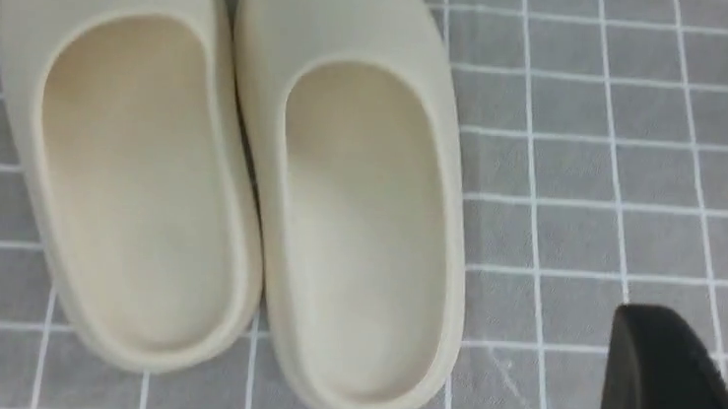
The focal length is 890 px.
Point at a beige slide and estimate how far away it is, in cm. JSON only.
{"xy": [95, 165], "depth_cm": 44.3}
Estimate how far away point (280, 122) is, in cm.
42.0
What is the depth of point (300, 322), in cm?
41.2
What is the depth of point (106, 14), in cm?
40.7
